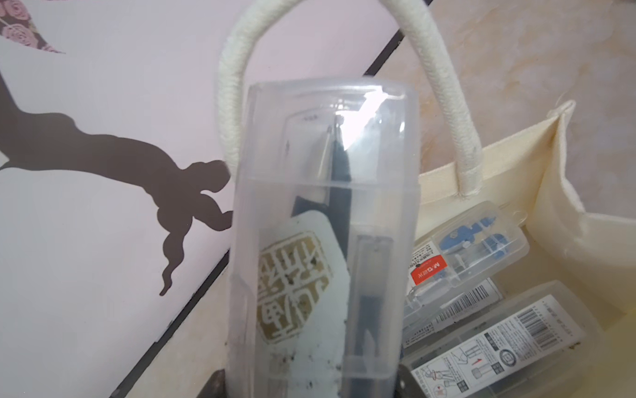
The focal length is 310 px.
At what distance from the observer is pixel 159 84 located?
0.344m

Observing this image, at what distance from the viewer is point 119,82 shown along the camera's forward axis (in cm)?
32.0

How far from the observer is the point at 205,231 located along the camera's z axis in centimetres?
44.3

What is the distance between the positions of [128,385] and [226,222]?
0.257 meters

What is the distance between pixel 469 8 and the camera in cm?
42.6

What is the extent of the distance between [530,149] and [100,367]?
0.554 m

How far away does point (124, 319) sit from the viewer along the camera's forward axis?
1.369 feet

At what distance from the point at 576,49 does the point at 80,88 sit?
49.8cm

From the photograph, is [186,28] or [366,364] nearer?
[366,364]

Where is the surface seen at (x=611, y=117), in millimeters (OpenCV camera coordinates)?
(256, -65, 289)

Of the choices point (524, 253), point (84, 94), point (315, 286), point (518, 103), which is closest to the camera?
point (315, 286)

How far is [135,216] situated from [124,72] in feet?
0.520

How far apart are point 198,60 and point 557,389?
41.5 cm

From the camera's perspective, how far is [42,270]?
0.337 meters

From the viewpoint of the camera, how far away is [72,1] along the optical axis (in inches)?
10.82

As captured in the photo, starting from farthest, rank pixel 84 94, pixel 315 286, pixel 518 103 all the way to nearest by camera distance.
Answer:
pixel 518 103 → pixel 84 94 → pixel 315 286

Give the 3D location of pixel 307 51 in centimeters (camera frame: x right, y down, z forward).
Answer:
(-1.6, -18.9, 43.9)

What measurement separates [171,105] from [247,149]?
329 mm

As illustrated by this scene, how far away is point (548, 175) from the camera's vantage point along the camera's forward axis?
0.580 feet

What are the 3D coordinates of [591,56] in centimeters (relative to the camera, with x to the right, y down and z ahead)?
(26.5, -12.9, 32.3)

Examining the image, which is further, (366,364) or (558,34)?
(558,34)

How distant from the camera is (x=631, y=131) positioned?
0.277 metres

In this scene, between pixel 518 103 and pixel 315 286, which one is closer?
pixel 315 286
